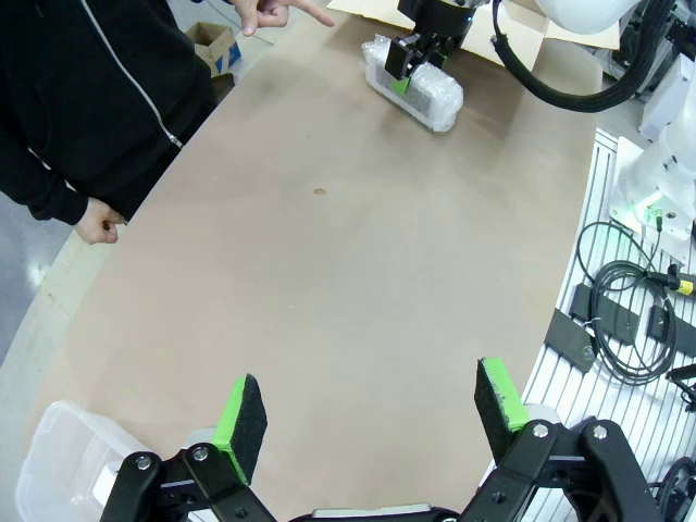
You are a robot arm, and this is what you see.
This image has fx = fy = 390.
For my depth test, please say which of the point at (92, 265) and the point at (568, 117) is the farther object. Return JSON.
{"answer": "point at (92, 265)"}
For my depth test, please say which of the point at (243, 362) and the point at (591, 249) is the farther object. Return JSON.
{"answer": "point at (591, 249)"}
For my depth test, please say which of the point at (270, 67) and the point at (363, 348) is the farther object. Return JSON.
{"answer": "point at (270, 67)"}
Report the depth value at the point at (148, 264). (Unit: millimeters) Roughly is fine. Return JSON.
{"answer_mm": 509}
